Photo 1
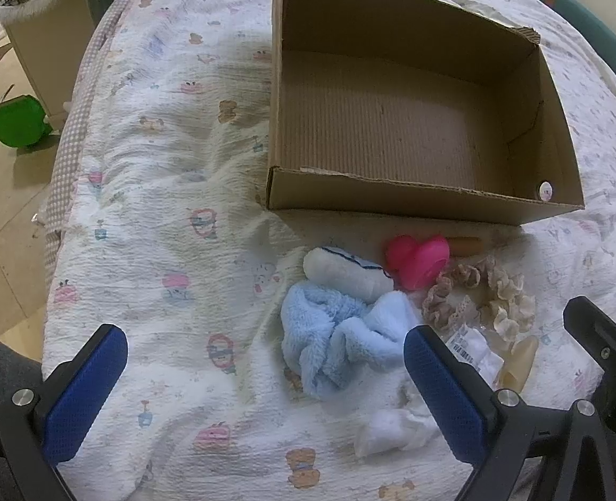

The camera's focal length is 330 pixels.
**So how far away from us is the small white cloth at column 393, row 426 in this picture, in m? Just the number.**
0.190

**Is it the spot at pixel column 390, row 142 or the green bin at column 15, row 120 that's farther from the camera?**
green bin at column 15, row 120

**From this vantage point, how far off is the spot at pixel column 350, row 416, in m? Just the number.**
0.193

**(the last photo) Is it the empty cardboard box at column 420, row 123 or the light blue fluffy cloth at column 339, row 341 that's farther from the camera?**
empty cardboard box

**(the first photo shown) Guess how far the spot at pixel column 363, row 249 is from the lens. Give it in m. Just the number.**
0.258

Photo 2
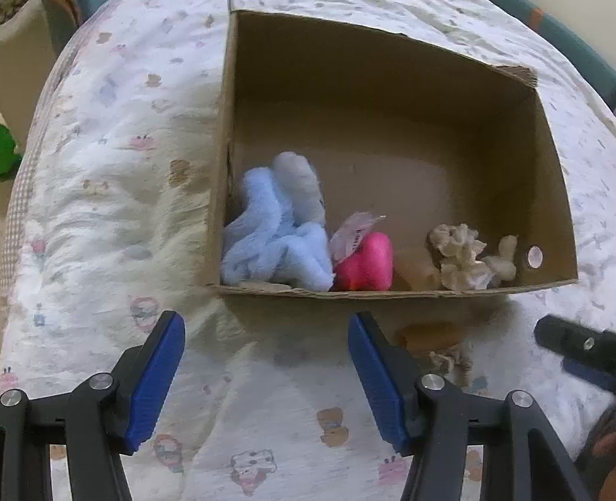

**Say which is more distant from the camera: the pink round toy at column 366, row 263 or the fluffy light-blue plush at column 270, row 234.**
pink round toy

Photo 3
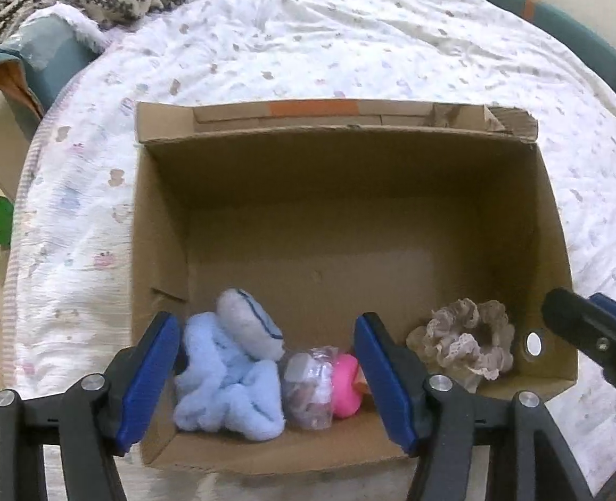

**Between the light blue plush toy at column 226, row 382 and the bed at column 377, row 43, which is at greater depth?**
bed

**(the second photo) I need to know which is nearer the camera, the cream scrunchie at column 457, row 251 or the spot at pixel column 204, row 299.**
spot at pixel column 204, row 299

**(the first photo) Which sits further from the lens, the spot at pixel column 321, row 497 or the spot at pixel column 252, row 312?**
spot at pixel column 252, row 312

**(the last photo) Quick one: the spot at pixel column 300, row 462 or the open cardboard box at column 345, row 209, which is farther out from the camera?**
open cardboard box at column 345, row 209

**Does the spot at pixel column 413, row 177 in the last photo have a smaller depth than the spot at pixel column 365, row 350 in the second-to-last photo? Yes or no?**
No

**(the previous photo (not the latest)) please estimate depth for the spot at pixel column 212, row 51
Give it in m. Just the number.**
0.398

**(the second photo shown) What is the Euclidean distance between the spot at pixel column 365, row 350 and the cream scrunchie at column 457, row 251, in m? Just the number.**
0.201

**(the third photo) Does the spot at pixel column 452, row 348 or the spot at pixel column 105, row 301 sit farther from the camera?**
spot at pixel column 105, row 301

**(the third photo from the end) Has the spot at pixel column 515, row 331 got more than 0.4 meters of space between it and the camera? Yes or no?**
No

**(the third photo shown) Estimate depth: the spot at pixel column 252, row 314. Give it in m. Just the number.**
0.198

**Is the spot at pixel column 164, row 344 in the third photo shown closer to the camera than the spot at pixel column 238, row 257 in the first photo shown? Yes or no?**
Yes

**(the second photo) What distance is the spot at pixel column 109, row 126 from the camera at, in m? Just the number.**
0.266

